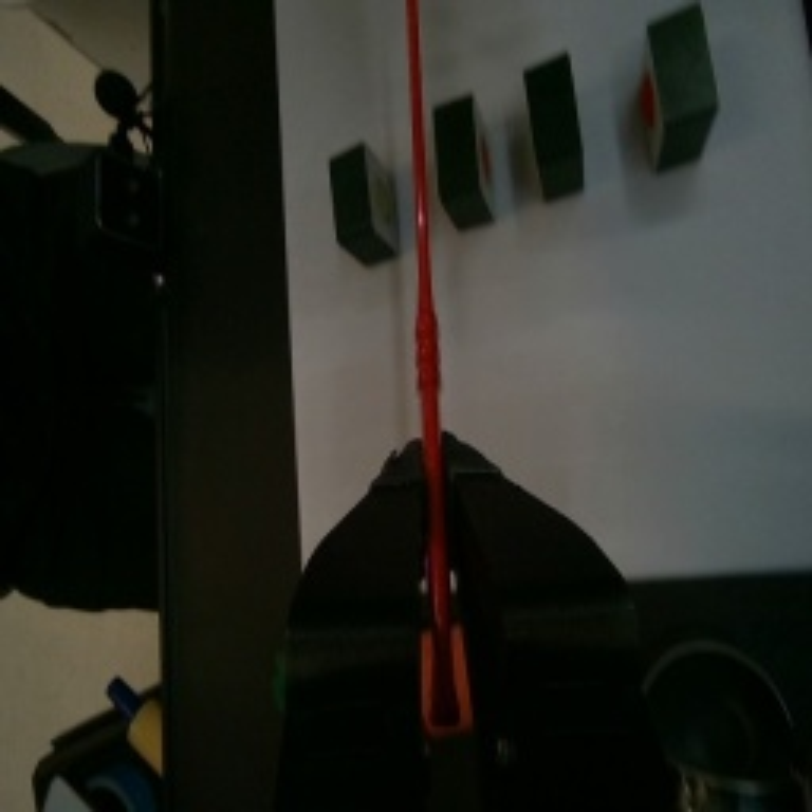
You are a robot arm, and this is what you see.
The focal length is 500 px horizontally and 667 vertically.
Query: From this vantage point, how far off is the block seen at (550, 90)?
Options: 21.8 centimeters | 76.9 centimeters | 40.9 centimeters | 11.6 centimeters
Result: 21.8 centimeters
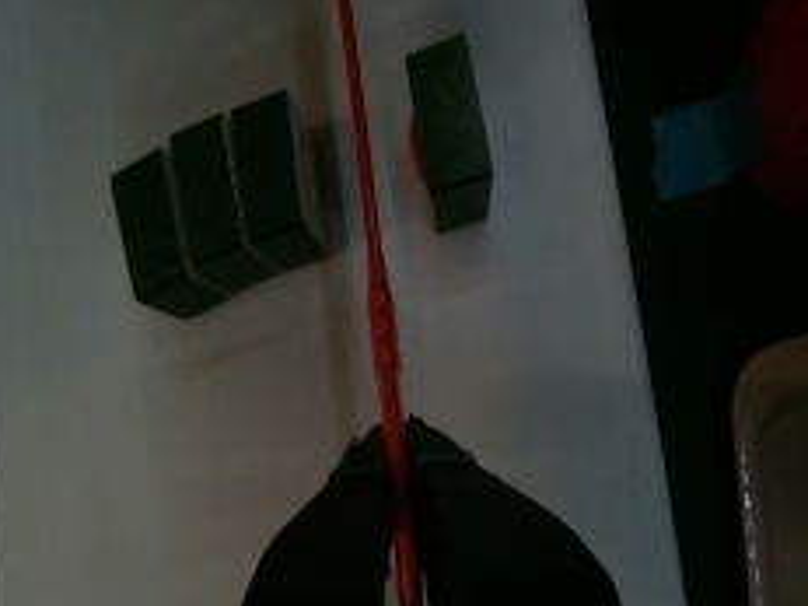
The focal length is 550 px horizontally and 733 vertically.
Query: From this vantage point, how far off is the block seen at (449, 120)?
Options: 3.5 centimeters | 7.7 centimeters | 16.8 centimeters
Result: 16.8 centimeters
